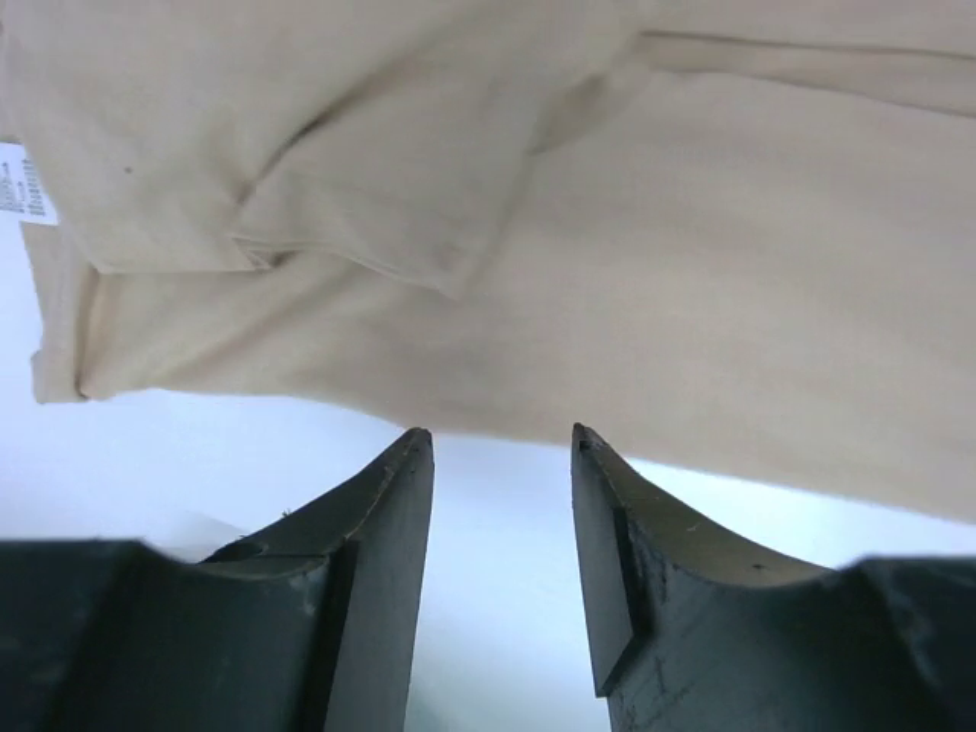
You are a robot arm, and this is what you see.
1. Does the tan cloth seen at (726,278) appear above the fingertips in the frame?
yes
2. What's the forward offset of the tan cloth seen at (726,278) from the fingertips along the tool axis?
6.2 cm
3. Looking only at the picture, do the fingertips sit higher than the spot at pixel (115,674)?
yes
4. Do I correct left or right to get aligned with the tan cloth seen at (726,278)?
right
